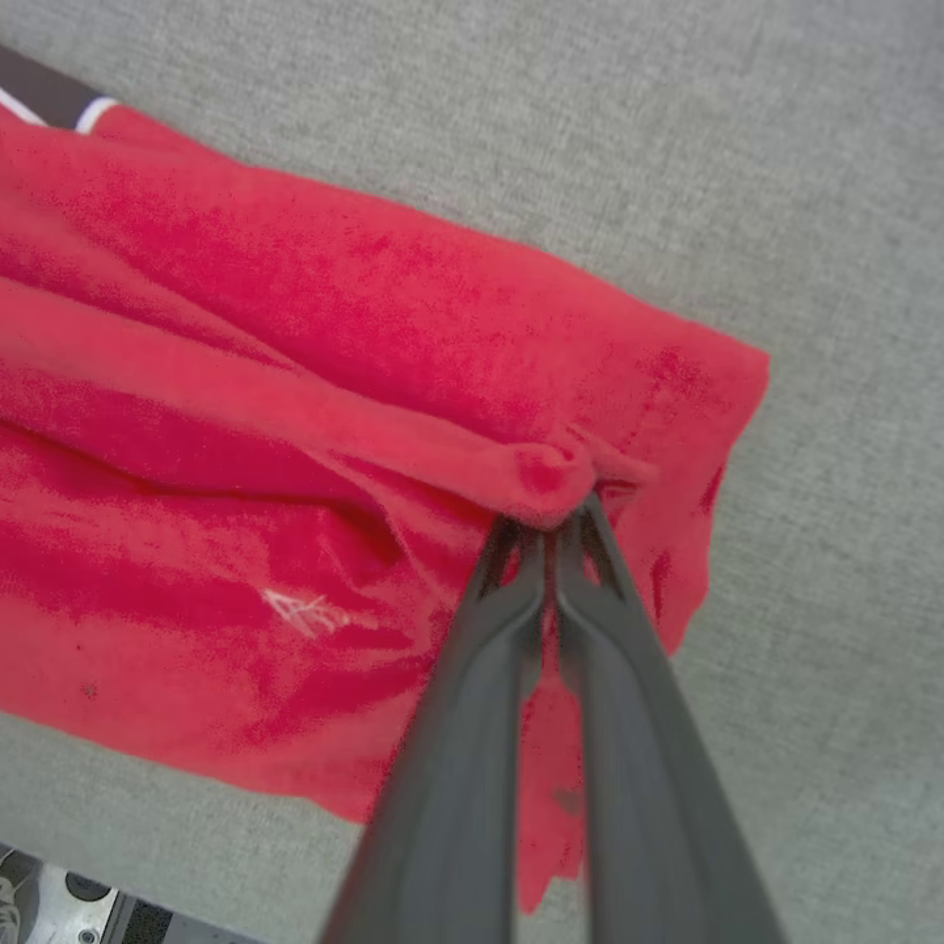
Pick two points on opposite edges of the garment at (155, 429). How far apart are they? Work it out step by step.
True size ≈ 13.1 cm
Edges: (45, 722), (255, 168)
Size in pixels = √((255 - 45)² + (722 - 168)²) = 592 px
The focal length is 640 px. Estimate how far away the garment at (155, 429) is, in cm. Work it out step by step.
Distance from the camera = focal length × true size / size in pixels = 640 × 13.1 / 592 = 14.2 cm
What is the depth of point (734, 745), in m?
0.155
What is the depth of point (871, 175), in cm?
14.2
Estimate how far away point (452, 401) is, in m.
0.132
